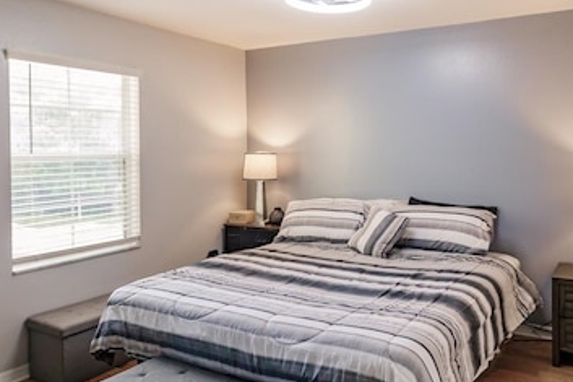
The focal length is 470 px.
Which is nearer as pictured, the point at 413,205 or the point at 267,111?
the point at 413,205

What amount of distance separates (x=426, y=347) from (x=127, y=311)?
156 centimetres

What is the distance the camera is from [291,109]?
4612 mm

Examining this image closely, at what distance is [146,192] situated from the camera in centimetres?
407

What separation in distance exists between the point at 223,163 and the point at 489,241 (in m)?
2.60

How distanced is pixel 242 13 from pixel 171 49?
35.4 inches

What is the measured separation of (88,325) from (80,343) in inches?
4.2

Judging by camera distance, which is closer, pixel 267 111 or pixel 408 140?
pixel 408 140

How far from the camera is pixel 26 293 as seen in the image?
3.43 metres

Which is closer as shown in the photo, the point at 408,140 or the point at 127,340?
the point at 127,340

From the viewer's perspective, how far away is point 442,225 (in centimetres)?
334

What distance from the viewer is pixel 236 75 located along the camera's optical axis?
15.8ft

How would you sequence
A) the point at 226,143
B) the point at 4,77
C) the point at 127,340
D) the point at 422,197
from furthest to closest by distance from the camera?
the point at 226,143, the point at 422,197, the point at 4,77, the point at 127,340

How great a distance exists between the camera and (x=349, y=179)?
4291mm

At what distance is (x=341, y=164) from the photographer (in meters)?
4.33

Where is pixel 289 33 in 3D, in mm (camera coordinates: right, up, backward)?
(44, 1386, -4113)

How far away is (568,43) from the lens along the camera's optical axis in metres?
3.06

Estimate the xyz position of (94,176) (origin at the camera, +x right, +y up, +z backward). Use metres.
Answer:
(-1.36, 0.13, -3.77)

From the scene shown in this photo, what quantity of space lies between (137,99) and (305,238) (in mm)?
1708

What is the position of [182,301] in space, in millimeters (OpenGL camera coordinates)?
(-493, -541, -2566)

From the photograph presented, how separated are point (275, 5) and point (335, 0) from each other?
67cm

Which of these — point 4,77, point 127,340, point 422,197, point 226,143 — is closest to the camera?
point 127,340

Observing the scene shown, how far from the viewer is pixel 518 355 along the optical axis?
3134 mm
